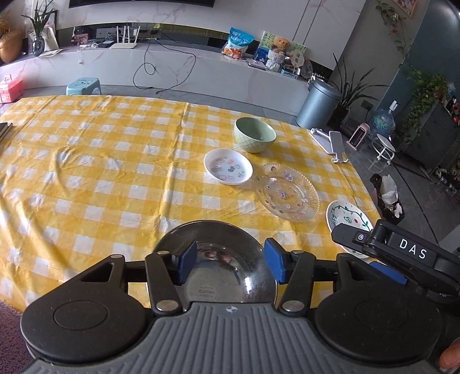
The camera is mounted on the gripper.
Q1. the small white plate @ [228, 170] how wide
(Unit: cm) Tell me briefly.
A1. Roughly 9.9 cm.

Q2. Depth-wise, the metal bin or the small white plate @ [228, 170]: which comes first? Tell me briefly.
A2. The small white plate sits closer.

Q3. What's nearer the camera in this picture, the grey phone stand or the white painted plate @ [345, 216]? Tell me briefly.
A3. The white painted plate, by the look of it.

